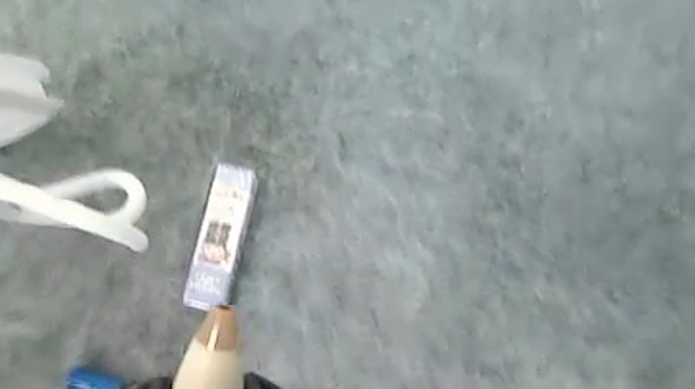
**Tell me the distance from the camera to the small eraser. Measure in m.**
0.313m

**Give me the longest visible dimension of the small eraser. Measure in m.**
0.063m

